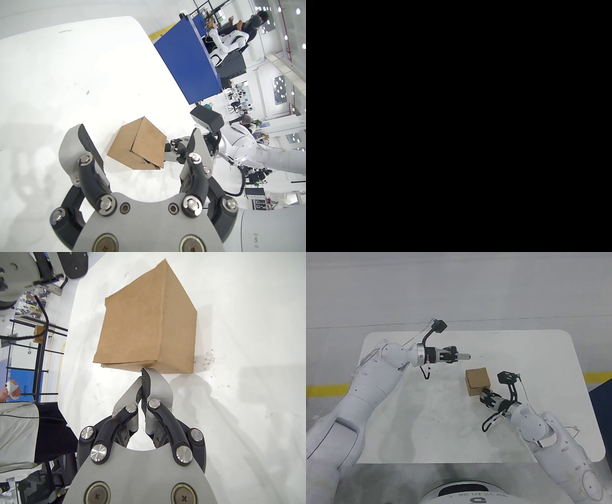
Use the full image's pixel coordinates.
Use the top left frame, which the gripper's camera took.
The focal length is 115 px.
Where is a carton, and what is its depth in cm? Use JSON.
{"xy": [138, 148], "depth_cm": 20.0}
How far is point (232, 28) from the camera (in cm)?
179.2
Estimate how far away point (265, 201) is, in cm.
494.9
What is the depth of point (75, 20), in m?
1.01
